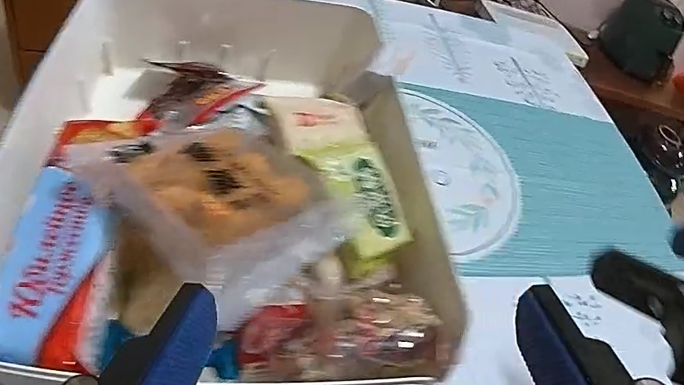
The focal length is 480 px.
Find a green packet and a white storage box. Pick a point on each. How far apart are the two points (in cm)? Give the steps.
Green packet: pixel (352, 170), depth ~ 25.8 cm
White storage box: pixel (305, 46), depth ~ 41.6 cm
Offset in the image plane ~ 11.6 cm
Depth offset = 41.6 - 25.8 = 15.8 cm
Straight-line distance = sqrt(offset in the image plane**2 + depth offset**2) = sqrt(11.6**2 + 15.8**2) = 19.6 cm
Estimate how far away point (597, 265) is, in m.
0.157
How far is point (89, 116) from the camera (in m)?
0.347
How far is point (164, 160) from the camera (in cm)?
21.2
